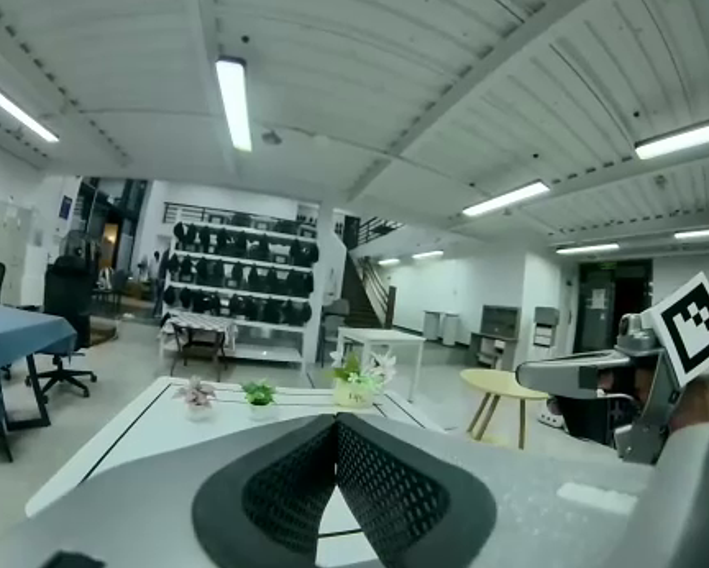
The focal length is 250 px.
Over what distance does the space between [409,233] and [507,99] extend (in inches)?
153.28

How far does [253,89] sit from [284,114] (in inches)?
17.01

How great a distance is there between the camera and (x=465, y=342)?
16.895 ft

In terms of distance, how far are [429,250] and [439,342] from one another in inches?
80.96

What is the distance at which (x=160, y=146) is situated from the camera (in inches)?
104.25

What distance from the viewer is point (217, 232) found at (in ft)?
9.71

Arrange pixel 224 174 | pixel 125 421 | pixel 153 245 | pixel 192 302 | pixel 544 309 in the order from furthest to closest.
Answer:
pixel 153 245 → pixel 544 309 → pixel 224 174 → pixel 192 302 → pixel 125 421

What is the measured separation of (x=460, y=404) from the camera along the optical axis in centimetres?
275.5

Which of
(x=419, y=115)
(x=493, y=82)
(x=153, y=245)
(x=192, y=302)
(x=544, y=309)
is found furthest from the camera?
(x=153, y=245)

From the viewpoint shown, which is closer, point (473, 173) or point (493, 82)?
point (493, 82)

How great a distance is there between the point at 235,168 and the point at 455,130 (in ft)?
9.52

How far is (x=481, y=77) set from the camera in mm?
1403

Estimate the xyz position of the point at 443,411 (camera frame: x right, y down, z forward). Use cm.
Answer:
(102.6, 142.8, 255.2)

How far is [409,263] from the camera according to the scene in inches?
245.35

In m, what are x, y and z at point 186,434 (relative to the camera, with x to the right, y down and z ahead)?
(-0.345, 0.314, 0.400)

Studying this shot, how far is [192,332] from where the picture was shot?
2659 mm

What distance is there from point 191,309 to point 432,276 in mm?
4993

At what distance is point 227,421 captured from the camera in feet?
1.62

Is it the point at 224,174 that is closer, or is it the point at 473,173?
the point at 473,173

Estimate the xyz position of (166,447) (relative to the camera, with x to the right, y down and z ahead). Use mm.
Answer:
(-351, 311, 340)

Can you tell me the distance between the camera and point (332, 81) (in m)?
1.77

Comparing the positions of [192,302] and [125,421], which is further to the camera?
[192,302]

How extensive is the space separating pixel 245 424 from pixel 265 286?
2884 millimetres
